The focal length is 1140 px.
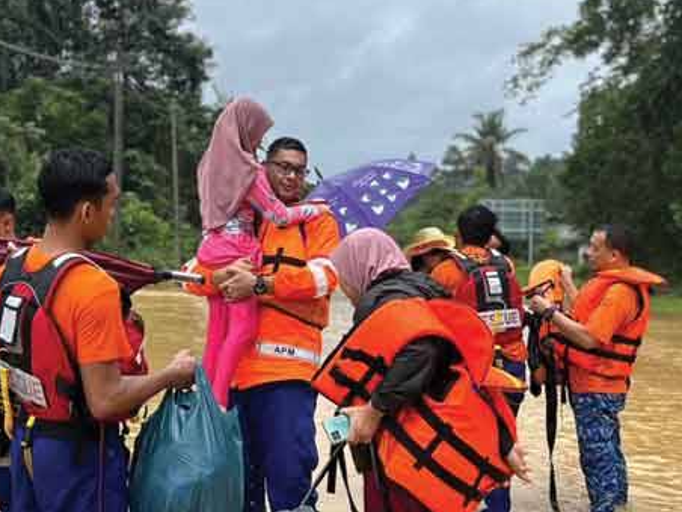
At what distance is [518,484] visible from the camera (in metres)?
7.89

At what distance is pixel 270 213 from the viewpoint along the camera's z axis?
5.24 m

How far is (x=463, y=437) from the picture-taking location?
158 inches

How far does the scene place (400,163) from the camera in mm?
6688

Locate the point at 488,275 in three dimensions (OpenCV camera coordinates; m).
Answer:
(0.82, 0.11, 6.49)

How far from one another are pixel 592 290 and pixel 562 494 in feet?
5.13

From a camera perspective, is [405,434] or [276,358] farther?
[276,358]

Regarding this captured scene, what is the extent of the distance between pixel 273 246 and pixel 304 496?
1141 millimetres

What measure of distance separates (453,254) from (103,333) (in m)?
1.96

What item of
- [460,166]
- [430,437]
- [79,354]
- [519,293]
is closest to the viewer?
[79,354]

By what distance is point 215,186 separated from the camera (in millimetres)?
5249

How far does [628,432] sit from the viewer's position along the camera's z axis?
10453 millimetres

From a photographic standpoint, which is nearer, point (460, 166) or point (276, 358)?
point (276, 358)

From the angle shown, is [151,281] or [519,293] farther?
[519,293]

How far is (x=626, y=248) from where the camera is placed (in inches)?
269

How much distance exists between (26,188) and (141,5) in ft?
62.1

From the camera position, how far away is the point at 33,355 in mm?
3403

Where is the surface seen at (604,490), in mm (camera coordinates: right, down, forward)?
(1559, 1393, 6880)

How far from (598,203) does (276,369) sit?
3600 centimetres

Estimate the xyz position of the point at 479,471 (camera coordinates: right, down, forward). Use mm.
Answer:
(480, 756, 4016)

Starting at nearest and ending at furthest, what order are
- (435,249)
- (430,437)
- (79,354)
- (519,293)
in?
(79,354), (430,437), (435,249), (519,293)

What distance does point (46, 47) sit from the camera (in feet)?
175

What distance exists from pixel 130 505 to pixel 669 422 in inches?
331
